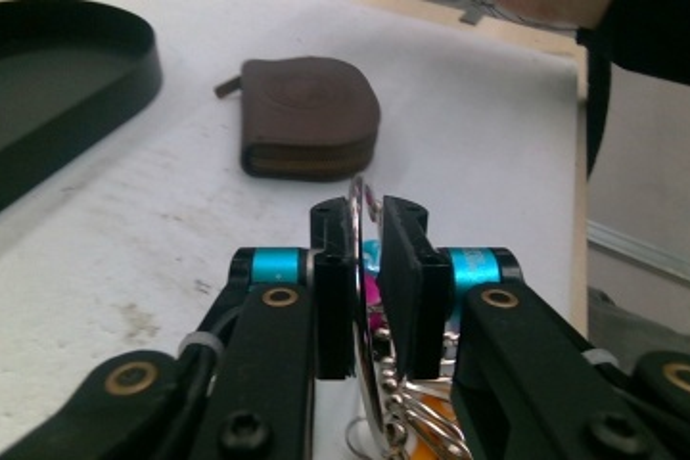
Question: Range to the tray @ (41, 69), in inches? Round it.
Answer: Looks like 12 in.

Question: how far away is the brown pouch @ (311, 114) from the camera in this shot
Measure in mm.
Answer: Maybe 247 mm.

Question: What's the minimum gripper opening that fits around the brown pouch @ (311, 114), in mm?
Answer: It measures about 81 mm.

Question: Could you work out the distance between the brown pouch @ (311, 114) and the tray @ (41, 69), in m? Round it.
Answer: About 0.22 m apart.

